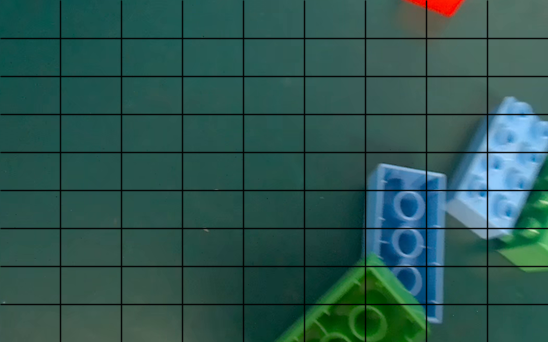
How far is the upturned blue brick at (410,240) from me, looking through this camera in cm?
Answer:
It's roughly 15.0 centimetres from the lens.
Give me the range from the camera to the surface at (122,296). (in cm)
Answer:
Its depth is about 16.0 centimetres.
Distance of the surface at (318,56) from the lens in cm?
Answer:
About 19.5 centimetres.
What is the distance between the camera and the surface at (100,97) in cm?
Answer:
I'd estimate 18.4 centimetres.
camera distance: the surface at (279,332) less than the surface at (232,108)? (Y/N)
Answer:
Y.
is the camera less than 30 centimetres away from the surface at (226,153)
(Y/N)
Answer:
Y.
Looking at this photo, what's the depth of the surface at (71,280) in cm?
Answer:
Its depth is about 16.2 centimetres.
